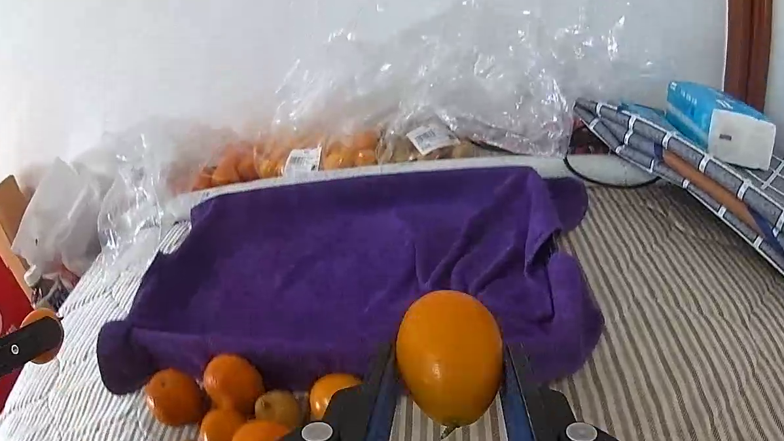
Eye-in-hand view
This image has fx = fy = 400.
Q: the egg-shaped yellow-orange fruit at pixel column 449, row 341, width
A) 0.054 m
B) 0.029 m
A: B) 0.029 m
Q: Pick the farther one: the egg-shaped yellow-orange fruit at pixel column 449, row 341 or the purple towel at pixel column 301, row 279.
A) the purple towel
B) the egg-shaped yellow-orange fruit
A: A) the purple towel
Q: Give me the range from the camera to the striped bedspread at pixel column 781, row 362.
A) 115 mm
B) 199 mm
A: B) 199 mm
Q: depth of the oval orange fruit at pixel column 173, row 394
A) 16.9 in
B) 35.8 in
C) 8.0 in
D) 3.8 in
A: C) 8.0 in
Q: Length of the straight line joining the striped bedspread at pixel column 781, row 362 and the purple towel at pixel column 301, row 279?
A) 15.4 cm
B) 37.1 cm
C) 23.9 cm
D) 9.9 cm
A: B) 37.1 cm
